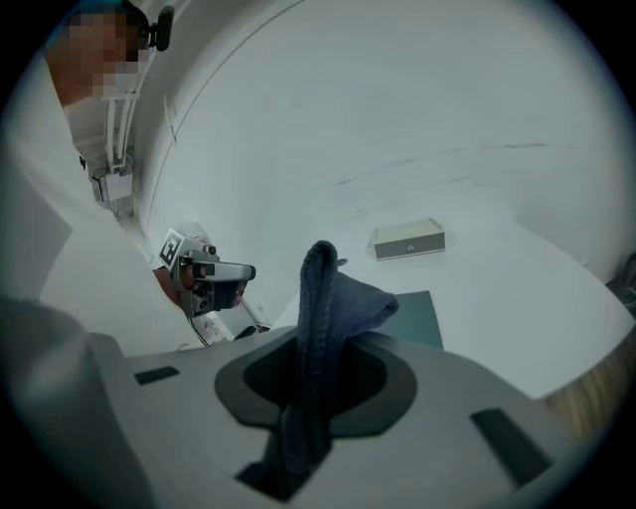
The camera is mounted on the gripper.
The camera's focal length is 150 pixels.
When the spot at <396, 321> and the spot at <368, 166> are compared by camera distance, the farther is the spot at <368, 166>.
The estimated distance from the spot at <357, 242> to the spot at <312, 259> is 57.4cm.
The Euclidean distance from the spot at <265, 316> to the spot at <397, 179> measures 136.5cm.
